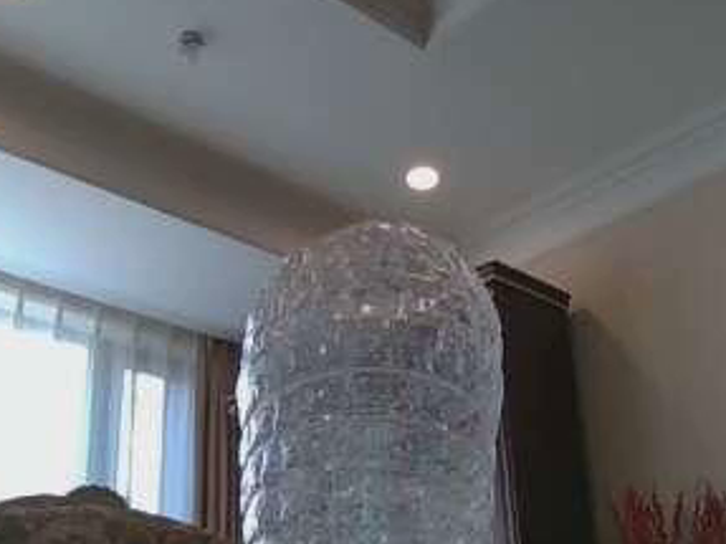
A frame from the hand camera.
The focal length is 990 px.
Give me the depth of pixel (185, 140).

Looks like 11.2 ft.

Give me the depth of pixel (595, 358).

Looks like 11.2 ft.

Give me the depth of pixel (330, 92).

Looks like 10.5 ft.

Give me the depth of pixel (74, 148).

Looks like 10.5 ft.

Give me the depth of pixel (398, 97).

Looks like 10.6 ft.

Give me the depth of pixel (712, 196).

Looks like 10.7 ft.

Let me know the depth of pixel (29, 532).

Somewhere near 5.5 ft.

